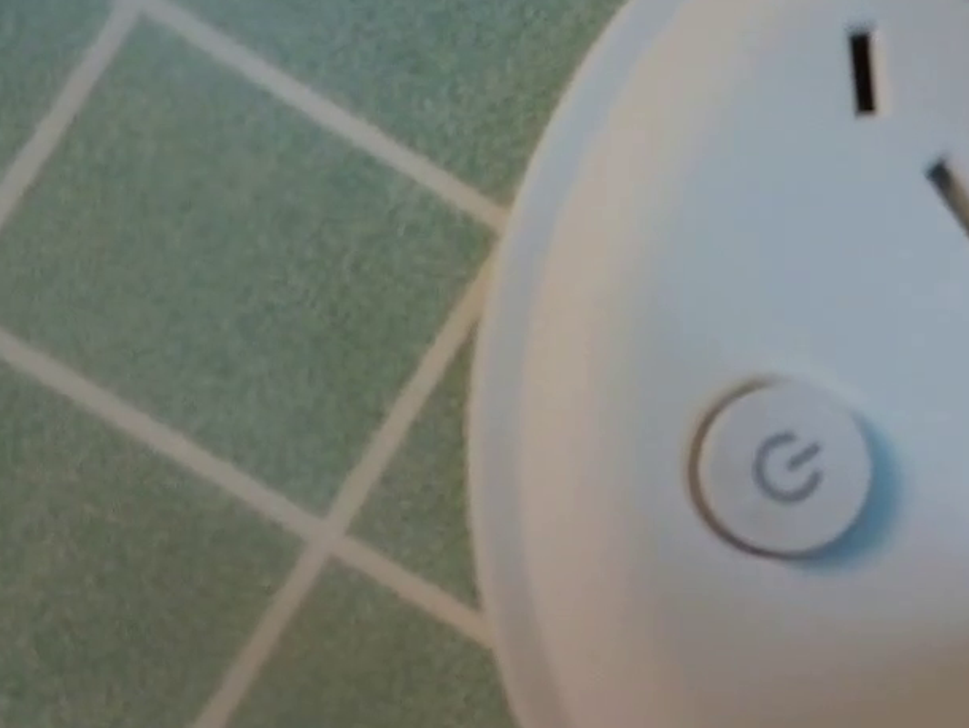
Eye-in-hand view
Can I get the width of the small round button at (779, 456)?
0.6in.

How far back from the lens is the small round button at (779, 456)?
4.9in.

